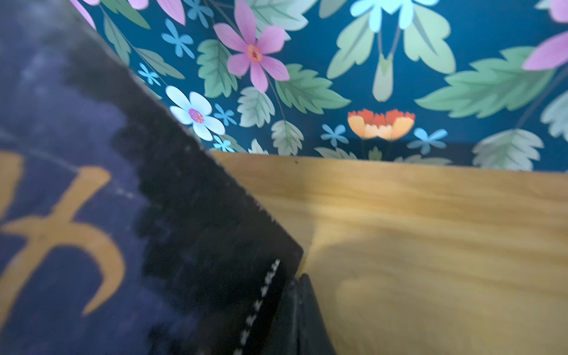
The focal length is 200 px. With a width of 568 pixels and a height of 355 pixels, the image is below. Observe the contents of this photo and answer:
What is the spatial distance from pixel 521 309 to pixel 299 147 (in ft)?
0.740

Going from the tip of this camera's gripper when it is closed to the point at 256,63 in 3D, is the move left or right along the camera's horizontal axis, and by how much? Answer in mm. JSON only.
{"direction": "left", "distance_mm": 39}

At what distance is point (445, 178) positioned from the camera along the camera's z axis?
118 mm

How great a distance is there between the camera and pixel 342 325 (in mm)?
88

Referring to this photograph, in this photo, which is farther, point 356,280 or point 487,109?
point 487,109

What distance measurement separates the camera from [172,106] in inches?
11.55

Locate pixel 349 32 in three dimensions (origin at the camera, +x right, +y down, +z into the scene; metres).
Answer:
(0.041, -0.102, 0.157)

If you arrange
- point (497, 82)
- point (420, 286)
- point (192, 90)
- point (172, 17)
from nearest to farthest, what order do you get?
point (420, 286), point (497, 82), point (172, 17), point (192, 90)

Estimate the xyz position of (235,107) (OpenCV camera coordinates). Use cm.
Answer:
(-7.8, -7.6, 25.6)

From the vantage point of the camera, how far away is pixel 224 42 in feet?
0.640

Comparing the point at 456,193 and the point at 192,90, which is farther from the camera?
the point at 192,90

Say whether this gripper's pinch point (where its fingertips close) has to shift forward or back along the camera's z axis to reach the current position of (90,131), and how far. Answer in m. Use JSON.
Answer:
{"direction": "back", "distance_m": 0.052}

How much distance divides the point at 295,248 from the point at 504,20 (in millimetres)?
183

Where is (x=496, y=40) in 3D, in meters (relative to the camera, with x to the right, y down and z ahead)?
(0.133, -0.082, 0.133)

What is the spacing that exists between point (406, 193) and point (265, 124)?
0.626ft

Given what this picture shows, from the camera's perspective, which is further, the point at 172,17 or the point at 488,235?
the point at 172,17

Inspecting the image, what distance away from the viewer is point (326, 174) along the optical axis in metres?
0.137

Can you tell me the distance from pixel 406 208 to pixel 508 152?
0.157 metres

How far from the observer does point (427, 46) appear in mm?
148

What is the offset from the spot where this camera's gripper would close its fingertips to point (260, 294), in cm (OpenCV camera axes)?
(-1.4, -0.4, -1.4)

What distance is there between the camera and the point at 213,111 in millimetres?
274

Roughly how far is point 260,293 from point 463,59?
195mm

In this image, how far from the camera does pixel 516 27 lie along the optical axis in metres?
0.126

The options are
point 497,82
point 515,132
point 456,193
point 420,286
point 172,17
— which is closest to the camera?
point 420,286

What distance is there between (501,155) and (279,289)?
0.235m

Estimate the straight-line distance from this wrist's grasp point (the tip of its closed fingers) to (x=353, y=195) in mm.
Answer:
59

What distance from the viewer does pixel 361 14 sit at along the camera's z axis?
146 mm
